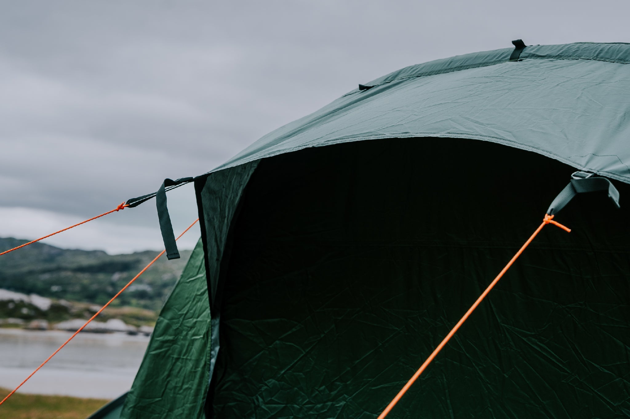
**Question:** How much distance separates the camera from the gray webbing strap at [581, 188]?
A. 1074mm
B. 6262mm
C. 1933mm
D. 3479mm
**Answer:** A

